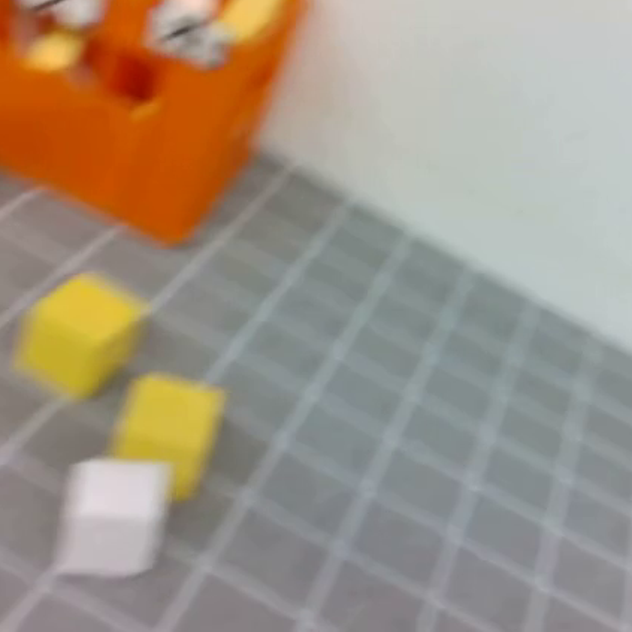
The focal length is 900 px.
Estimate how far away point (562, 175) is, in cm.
58.3
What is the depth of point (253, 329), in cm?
49.9
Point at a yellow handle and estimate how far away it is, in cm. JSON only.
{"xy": [253, 5], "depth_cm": 48.1}
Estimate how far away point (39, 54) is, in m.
0.475
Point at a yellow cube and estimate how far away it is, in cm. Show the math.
Position in the image: (81, 332)
Endpoints: (49, 385), (108, 282)
Apparent span = sqrt((108 - 49)**2 + (385 - 282)**2) = 119 px
Real span ~ 5.3 cm
Distance from the camera = focal length * real span / apparent span = 900 * 5.3 / 119 = 40.1 cm
